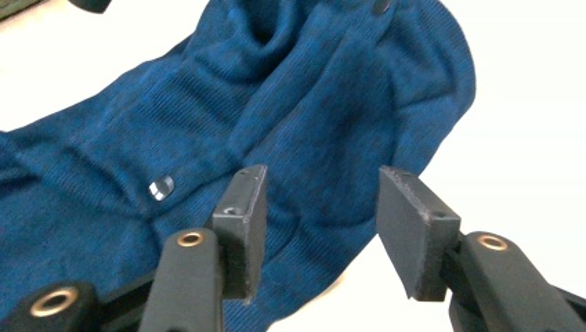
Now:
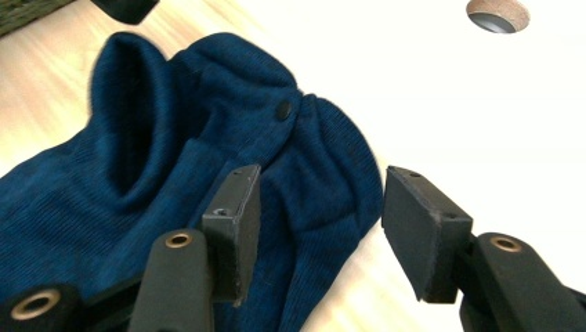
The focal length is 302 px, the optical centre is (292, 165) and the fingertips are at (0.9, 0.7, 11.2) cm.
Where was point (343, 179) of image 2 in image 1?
[442, 61]
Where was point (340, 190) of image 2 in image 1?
[439, 71]
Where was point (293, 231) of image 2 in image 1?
[399, 105]
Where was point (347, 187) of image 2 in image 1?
[445, 69]
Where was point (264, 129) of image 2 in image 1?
[363, 23]
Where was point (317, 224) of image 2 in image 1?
[422, 97]
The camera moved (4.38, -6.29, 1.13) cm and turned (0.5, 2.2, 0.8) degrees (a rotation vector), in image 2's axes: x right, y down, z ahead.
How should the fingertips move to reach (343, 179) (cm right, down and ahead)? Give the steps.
In image 1: (442, 61)
Lens distortion: small
With the camera's turn undone = (442, 61) rotated by (-0.5, -2.2, -0.8) degrees = (426, 64)
Disparity in y = 64 - 179 = -115 px
Pixels from centre = 64 - 165 = -101 px
Depth = (focal length · move down - pixels from centre · move ahead) / disparity = (302 · (-6.29) - (-101) · 1.13) / (-115) = (-1899.58 - (-114.13)) / (-115) = -1785.45 / (-115) = 15.5 cm
Right of the camera = (x - centre x) · depth / focal length = (343 - 292) · 15.5 / 302 = 2.6 cm
Down from the camera = (y - centre y) · depth / focal length = (179 - 165) · 15.5 / 302 = 0.7 cm
From the fingertips = (right, down, depth) - fingertips = (2.6, 0.7, 15.5) - (0.9, 0.7, 11.2) = (1.7, 0.0, 4.3) cm
Between the fingers? no
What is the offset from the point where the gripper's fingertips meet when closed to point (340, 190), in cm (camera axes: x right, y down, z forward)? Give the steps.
In image 1: (439, 71)
Lens distortion: small
With the camera's turn undone = (439, 71) rotated by (-0.5, -2.2, -0.8) degrees = (423, 74)
Disparity in y = 74 - 190 = -116 px
Pixels from centre = 74 - 165 = -91 px
Depth = (focal length · move down - pixels from centre · move ahead) / disparity = (302 · (-6.29) - (-91) · 1.13) / (-116) = (-1899.58 - (-102.83)) / (-116) = -1796.75 / (-116) = 15.5 cm
Right of the camera = (x - centre x) · depth / focal length = (340 - 292) · 15.5 / 302 = 2.5 cm
Down from the camera = (y - centre y) · depth / focal length = (190 - 165) · 15.5 / 302 = 1.3 cm
From the fingertips = (right, down, depth) - fingertips = (2.5, 1.3, 15.5) - (0.9, 0.7, 11.2) = (1.6, 0.6, 4.3) cm
Between the fingers? no
